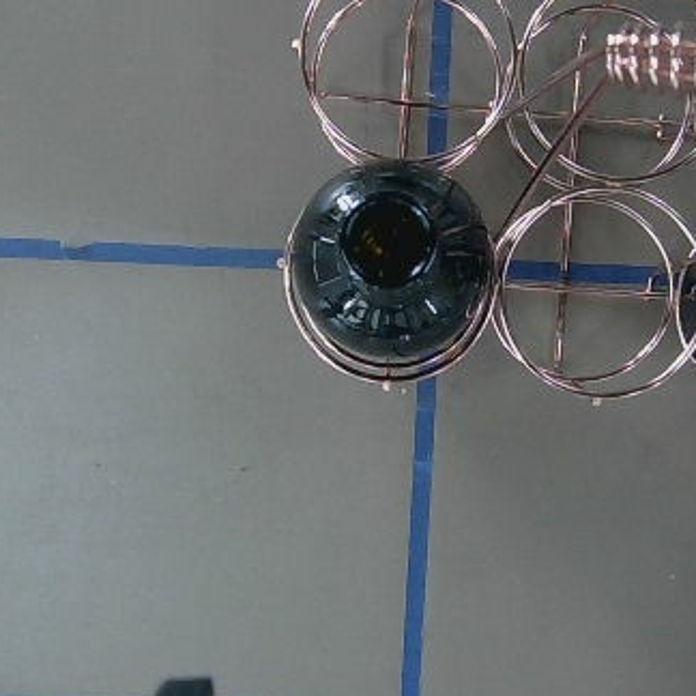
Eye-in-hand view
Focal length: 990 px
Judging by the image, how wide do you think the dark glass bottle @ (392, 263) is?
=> 0.074 m
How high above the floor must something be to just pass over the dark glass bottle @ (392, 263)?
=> 0.257 m
